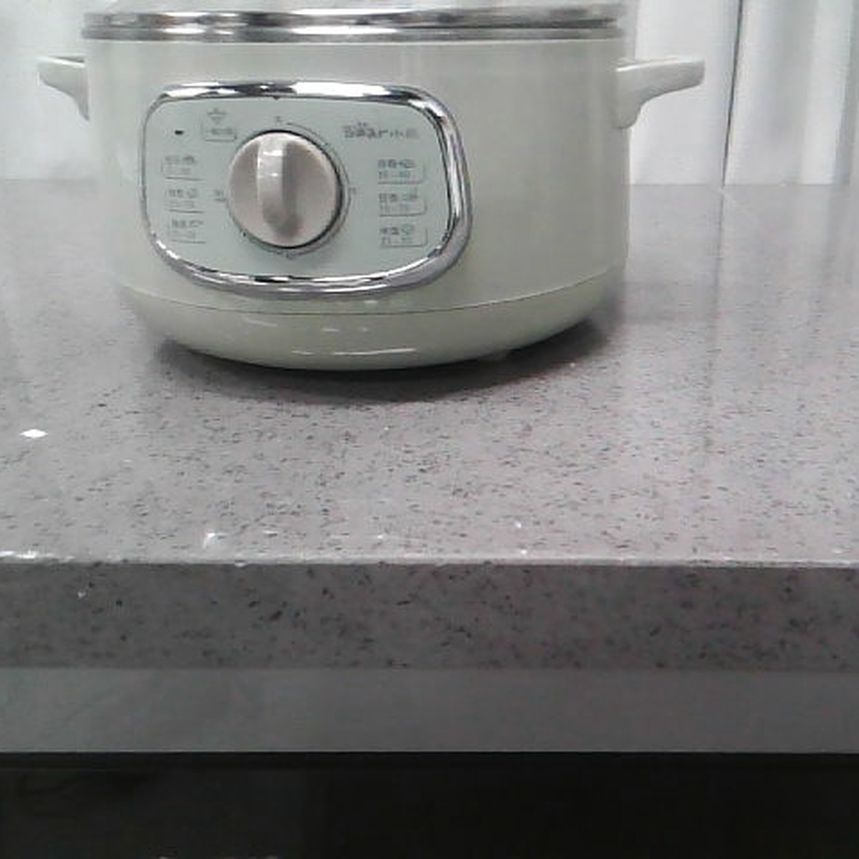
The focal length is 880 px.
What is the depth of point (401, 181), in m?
0.311
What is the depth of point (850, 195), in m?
0.857
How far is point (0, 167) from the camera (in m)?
0.841
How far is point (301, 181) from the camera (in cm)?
30.5
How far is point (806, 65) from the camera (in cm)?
80.8
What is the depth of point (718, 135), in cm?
81.6
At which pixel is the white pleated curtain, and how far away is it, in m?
(790, 92), 0.811 m
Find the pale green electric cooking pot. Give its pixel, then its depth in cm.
(276, 204), 29.6 cm
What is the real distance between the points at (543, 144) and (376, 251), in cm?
7.9
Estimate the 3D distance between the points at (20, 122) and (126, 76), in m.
0.611
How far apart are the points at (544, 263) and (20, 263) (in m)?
0.733
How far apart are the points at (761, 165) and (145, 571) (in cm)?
71.9
